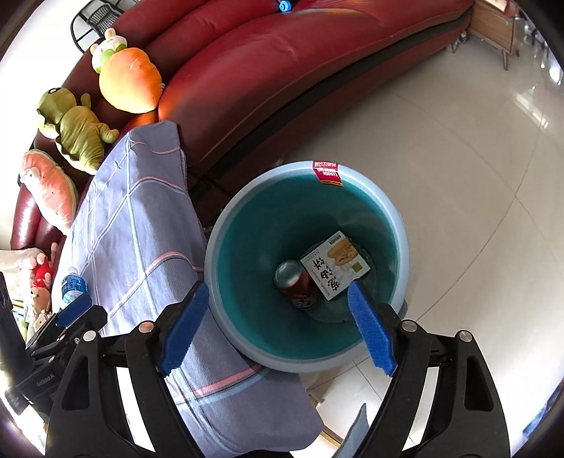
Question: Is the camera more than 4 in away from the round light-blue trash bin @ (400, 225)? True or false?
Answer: true

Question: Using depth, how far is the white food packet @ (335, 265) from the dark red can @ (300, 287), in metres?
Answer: 0.074 m

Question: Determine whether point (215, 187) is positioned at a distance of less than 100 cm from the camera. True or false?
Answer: true

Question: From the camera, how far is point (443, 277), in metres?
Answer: 0.476 m

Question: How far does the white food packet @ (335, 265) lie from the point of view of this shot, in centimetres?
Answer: 37.5 cm

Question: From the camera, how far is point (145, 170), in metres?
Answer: 0.314 m

